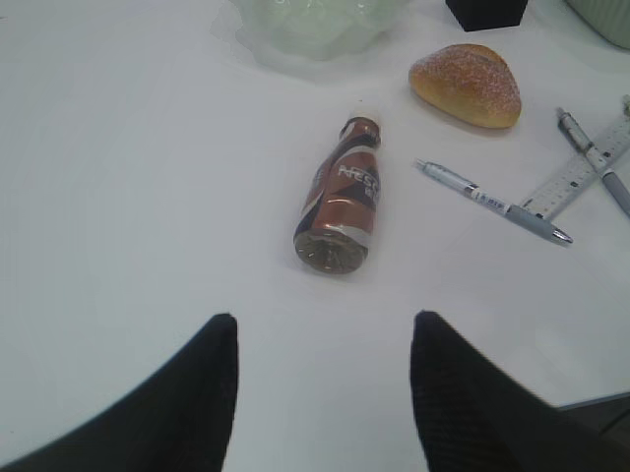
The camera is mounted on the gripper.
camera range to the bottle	35 centimetres.
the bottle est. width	5 centimetres.
